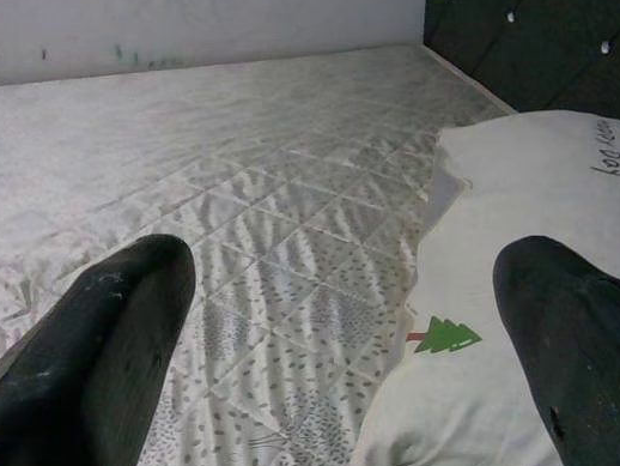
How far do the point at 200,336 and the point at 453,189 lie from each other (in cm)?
31.9

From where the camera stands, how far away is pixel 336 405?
46.3cm

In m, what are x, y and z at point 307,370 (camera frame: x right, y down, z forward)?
(-0.003, 0.139, 0.497)

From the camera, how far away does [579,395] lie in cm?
7.2

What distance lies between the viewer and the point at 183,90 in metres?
1.15

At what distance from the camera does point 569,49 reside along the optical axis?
80.7 centimetres

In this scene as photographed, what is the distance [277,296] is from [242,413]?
0.16 metres

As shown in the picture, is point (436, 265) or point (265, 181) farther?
point (265, 181)

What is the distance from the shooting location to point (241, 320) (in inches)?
21.93

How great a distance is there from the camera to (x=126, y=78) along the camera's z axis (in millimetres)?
1234

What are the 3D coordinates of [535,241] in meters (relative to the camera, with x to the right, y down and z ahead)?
(0.044, 0.002, 0.095)

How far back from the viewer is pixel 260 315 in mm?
561

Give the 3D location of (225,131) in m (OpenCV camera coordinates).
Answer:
(-0.164, -0.199, 0.965)

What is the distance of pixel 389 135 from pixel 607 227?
556mm

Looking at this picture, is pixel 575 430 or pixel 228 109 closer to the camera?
pixel 575 430

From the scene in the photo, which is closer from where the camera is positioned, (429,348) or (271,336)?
(429,348)

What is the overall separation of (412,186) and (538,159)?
0.28 meters

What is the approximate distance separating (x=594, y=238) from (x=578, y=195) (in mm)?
64

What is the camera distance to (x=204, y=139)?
939 mm

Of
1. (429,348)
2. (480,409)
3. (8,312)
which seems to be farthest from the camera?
(8,312)

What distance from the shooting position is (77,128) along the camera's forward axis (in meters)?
1.00

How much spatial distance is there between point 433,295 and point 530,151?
22.9cm

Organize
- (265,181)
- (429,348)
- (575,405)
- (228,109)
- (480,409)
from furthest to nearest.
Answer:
1. (228,109)
2. (265,181)
3. (429,348)
4. (480,409)
5. (575,405)
